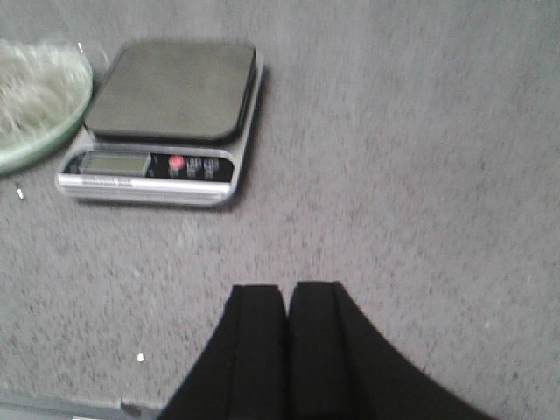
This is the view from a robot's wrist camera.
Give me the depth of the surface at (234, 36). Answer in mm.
506 millimetres
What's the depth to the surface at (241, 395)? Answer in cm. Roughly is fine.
7 centimetres
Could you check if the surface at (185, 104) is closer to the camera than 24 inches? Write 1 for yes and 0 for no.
1
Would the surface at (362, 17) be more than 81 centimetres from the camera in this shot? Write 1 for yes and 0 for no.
0
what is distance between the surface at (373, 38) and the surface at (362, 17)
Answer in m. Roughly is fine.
0.05 metres
